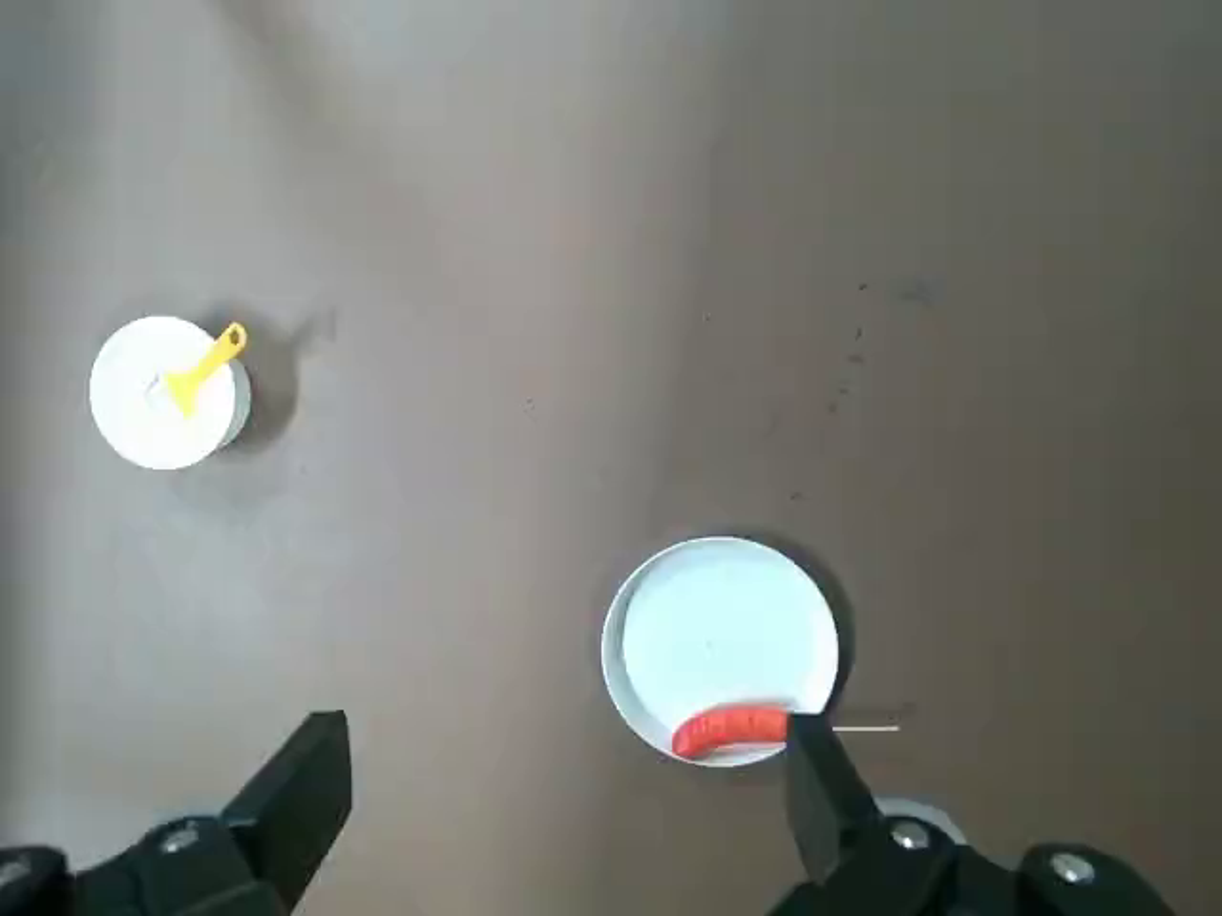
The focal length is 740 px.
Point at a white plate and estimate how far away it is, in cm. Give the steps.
Position in the image: (718, 621)
Edges: (604, 670), (827, 604)
Size in the image = sqrt((827 - 604)^2 + (670 - 604)^2) = 233 px
Real size ≈ 18.4 cm
Depth = focal length * real size / size in the image = 740 * 18.4 / 233 = 58.4 cm
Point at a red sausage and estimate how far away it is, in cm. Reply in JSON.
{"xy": [749, 724], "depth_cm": 57.3}
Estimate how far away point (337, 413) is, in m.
0.610
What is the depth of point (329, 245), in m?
0.603
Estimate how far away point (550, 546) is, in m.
0.602
